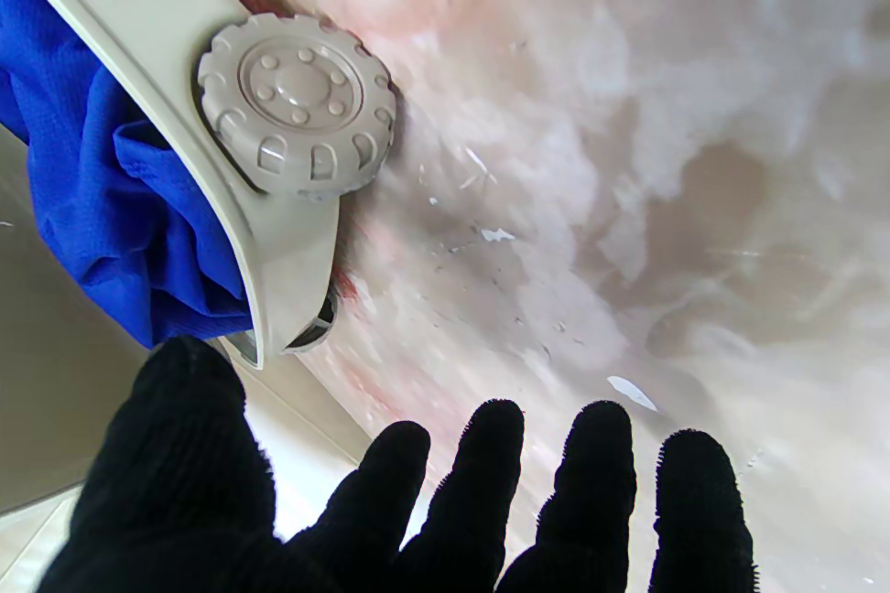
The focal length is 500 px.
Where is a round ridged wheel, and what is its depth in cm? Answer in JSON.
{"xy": [297, 92], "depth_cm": 14.4}
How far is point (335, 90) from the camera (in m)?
0.150
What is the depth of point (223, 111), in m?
0.135
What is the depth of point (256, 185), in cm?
14.7
